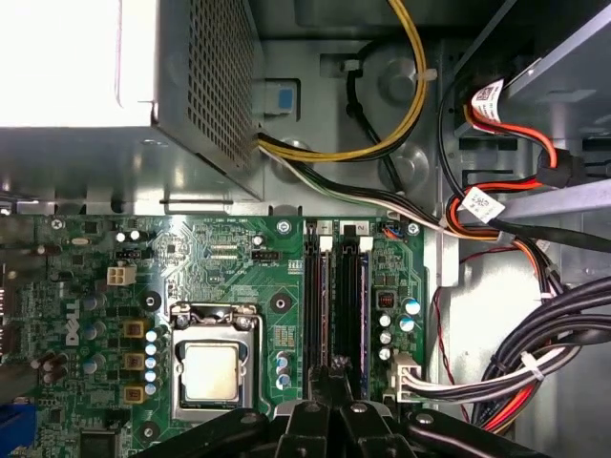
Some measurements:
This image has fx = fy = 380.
A string stretched from the metal power supply at (192, 95) to the motherboard at (221, 259) would measure 13.0 centimeters.
Along the camera's viewing axis, the similar stick at (363, 297) is 19.0 centimeters out.
The range from the camera to the metal power supply at (192, 95) is 9.7 centimeters.
In this image, the depth of the motherboard at (221, 259) is roughly 21.6 centimeters.
Looking through the camera, the spot at (420, 251) is about 21.2 centimeters away.
The depth at the processor socket at (211, 366) is 20.9 centimeters.
The vector from the similar stick at (363, 297) to the spot at (420, 251) has a length of 4.8 centimeters.
From the camera's viewpoint, the farther of the spot at (148, 24) and the spot at (497, 414) is the spot at (497, 414).
